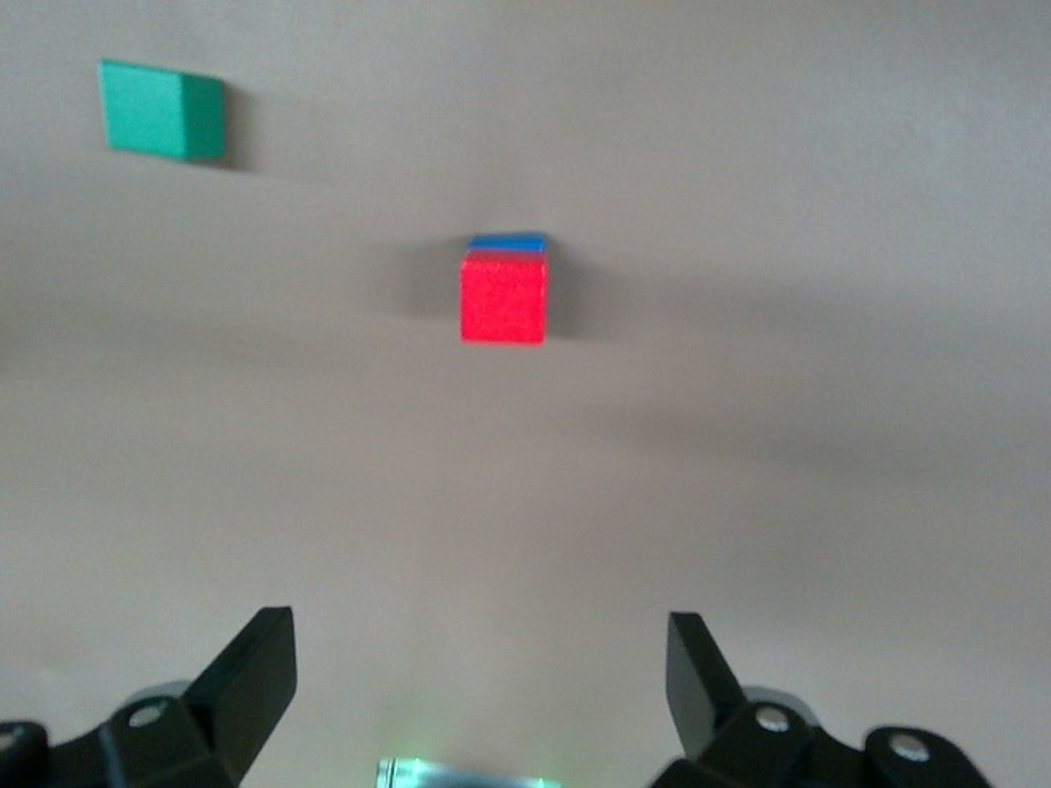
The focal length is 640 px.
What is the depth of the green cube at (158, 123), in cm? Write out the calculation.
Physical size ~ 4.9 cm
Endpoints: (154, 154), (167, 70)
Size in the image = sqrt((167 - 154)**2 + (154 - 70)**2) = 85 px
Distance = focal length * physical size / size in the image = 640 * 4.9 / 85 = 36.9 cm
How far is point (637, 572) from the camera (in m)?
0.553
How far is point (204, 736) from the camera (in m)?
0.110
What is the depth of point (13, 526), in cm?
55.5
